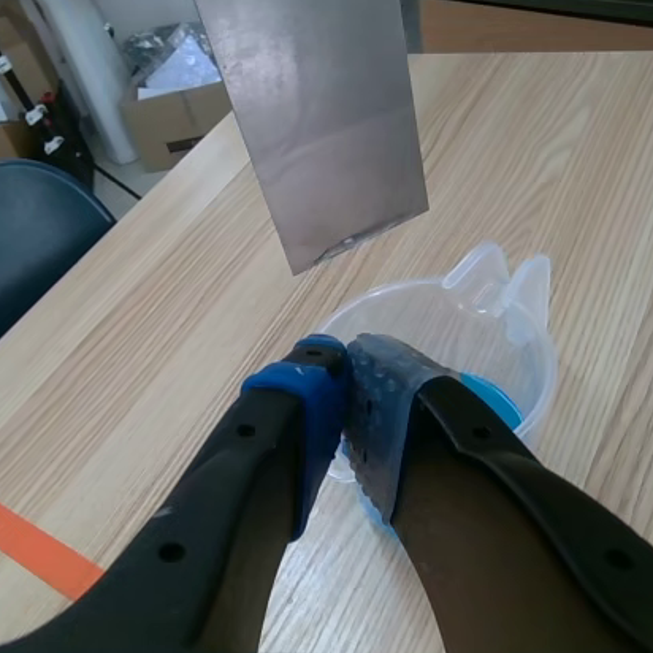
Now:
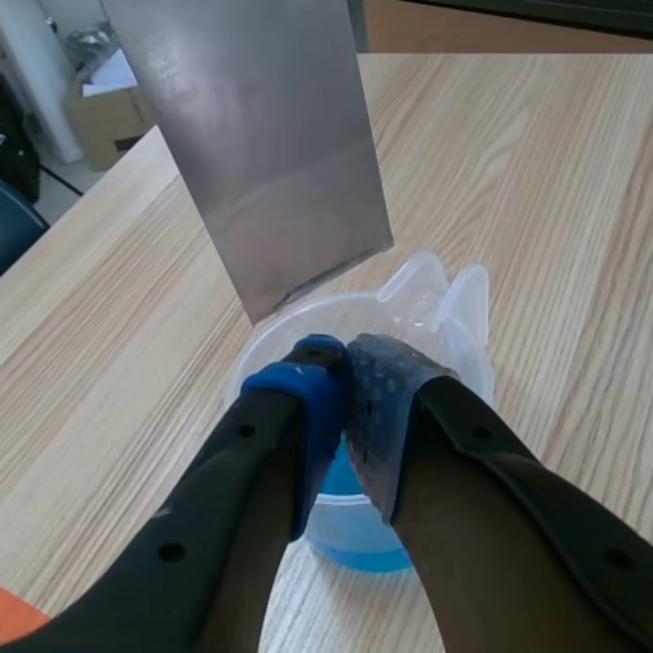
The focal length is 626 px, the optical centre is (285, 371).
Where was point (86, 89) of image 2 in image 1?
[141, 92]
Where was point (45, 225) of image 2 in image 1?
[112, 220]
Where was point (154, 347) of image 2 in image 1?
[218, 335]
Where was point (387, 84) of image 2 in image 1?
[444, 84]
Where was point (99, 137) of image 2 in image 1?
[152, 138]
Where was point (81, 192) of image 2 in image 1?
[137, 191]
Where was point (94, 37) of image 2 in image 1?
[149, 41]
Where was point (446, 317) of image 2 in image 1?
[510, 304]
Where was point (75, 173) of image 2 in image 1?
[128, 174]
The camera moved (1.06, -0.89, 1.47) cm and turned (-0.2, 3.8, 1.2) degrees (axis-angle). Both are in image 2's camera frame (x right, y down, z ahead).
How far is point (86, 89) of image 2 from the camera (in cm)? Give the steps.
Same point in image 1: (141, 92)
Lens distortion: small
Without the rotation = (141, 92) rotated by (0.2, -3.8, -1.2) degrees = (90, 88)
Shift in x = 90 - 86 = 4 px, too small to triangulate
Depth by eye ≈ 200.0 cm
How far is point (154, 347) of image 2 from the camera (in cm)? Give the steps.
Same point in image 1: (218, 335)
Lens distortion: small
Without the rotation = (218, 335) rotated by (0.2, -3.8, -1.2) degrees = (175, 334)
Shift in x = 175 - 154 = 21 px
Pixels from centre = 175 - 285 = -110 px
Depth = (focal length * move right - pixels from centre * move ahead) / shift = (626 * 1.06 - (-110) * 1.47) / 21 = (663.56 - (-161.7)) / 21 = 825.26 / 21 = 39.3 cm
